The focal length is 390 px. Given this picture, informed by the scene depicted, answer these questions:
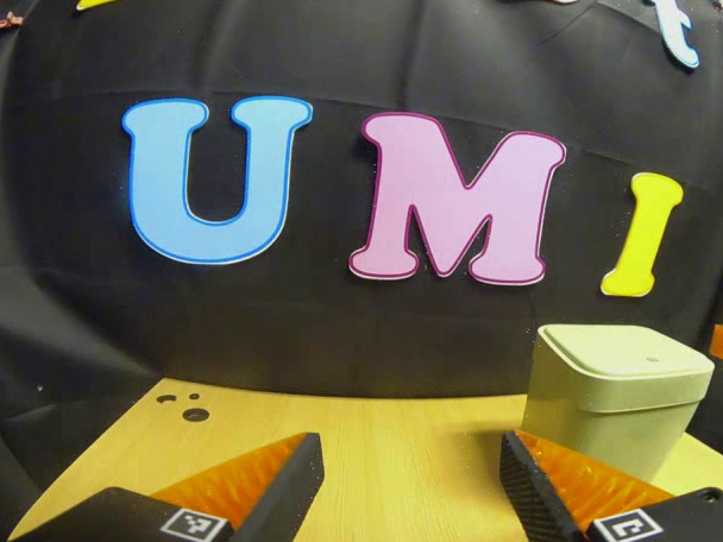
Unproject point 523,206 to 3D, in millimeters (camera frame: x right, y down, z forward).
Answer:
(286, -132, 623)

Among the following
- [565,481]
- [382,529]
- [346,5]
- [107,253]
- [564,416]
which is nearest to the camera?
[565,481]

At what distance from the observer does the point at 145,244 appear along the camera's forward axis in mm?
607

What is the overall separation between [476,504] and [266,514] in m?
0.497

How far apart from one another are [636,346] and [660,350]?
3.3 centimetres

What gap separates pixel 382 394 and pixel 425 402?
9.6cm

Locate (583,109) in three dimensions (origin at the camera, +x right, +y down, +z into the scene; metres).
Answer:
(0.411, -0.353, 0.572)

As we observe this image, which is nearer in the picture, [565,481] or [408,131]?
[565,481]

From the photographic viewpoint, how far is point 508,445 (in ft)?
0.431

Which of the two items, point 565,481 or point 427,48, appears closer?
point 565,481

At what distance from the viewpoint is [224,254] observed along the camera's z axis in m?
0.620

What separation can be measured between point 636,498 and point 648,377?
0.310m

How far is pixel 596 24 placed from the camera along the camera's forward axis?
0.511 m

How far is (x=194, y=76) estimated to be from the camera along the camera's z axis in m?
0.526

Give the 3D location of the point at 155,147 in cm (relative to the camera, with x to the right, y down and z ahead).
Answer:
(-35.9, -23.5, 55.2)

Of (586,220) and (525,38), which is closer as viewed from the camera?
(525,38)

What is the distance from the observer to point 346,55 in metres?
0.536

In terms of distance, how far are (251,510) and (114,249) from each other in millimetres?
685

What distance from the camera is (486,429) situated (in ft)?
2.082

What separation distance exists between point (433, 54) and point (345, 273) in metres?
0.461

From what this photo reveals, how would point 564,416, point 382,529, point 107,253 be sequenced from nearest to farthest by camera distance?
point 564,416, point 382,529, point 107,253

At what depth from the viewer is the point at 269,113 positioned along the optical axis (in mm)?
555

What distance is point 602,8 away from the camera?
1.628ft
